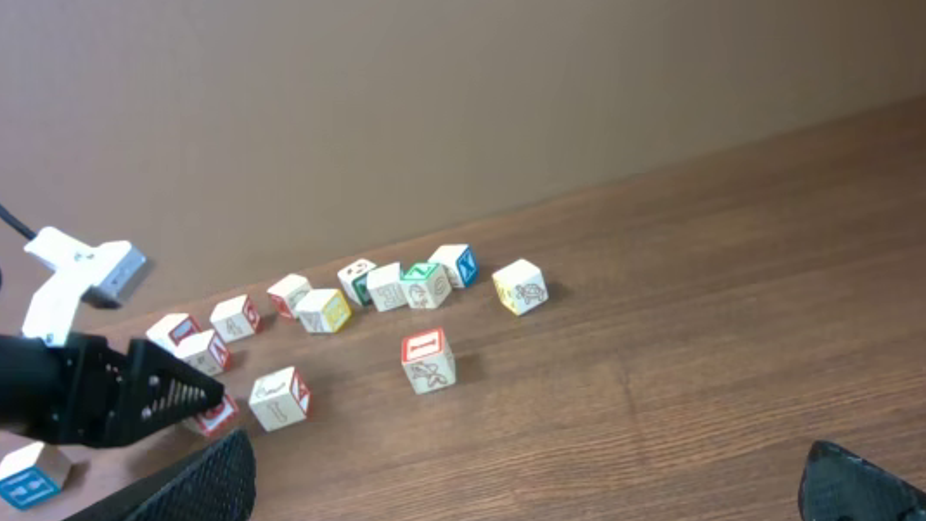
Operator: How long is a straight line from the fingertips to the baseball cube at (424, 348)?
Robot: approximately 30.7 centimeters
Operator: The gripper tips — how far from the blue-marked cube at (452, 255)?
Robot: approximately 42.2 centimeters
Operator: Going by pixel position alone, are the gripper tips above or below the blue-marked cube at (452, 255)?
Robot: below
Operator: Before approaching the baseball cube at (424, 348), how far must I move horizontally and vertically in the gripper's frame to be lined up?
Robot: left 7.5 centimeters, down 14.7 centimeters
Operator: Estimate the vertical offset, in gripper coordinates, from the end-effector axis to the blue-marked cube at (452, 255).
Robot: down 13.5 centimeters
